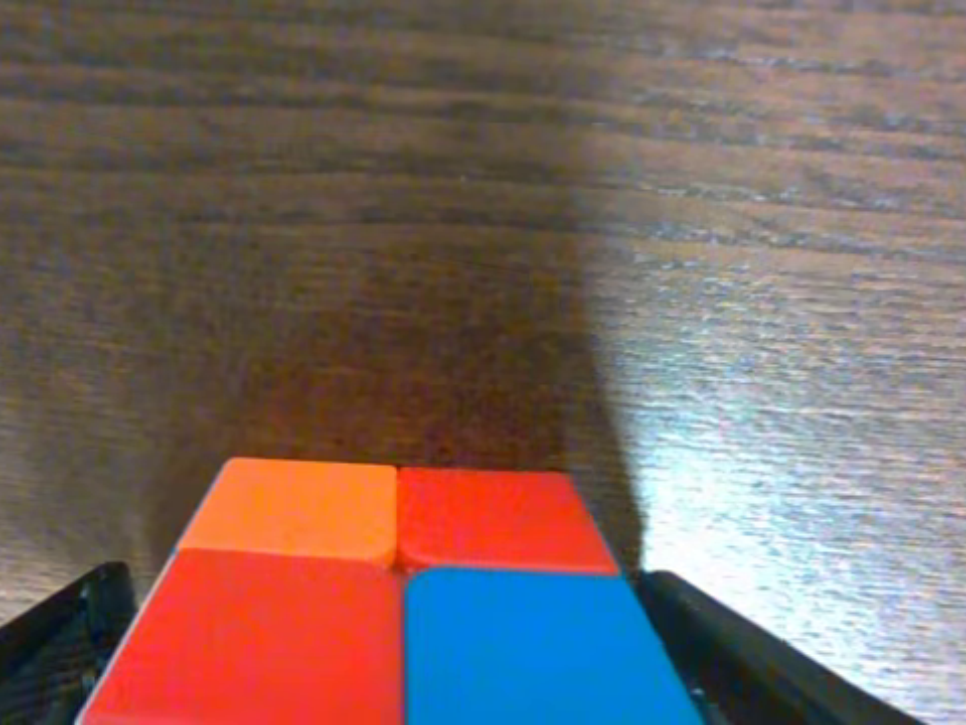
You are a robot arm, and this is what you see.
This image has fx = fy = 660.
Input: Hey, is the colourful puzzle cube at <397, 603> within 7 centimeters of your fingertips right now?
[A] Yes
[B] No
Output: A
